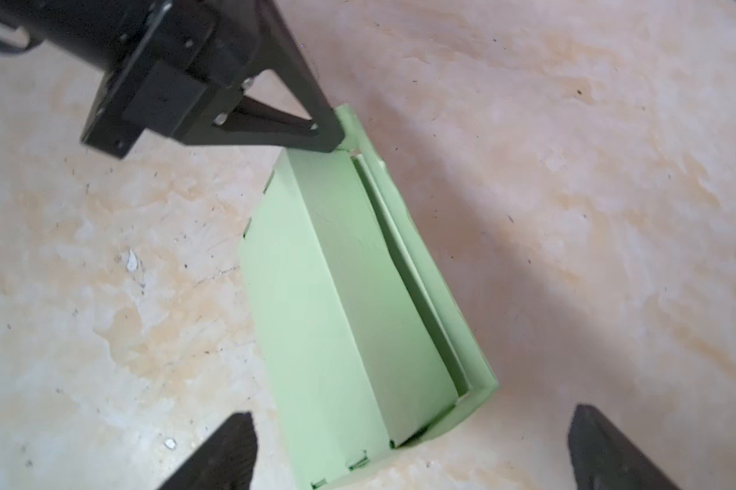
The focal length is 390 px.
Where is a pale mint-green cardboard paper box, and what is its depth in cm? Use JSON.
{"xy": [379, 373], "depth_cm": 16.2}
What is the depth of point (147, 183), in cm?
32.0
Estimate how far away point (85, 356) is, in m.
0.27
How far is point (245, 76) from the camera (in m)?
0.16
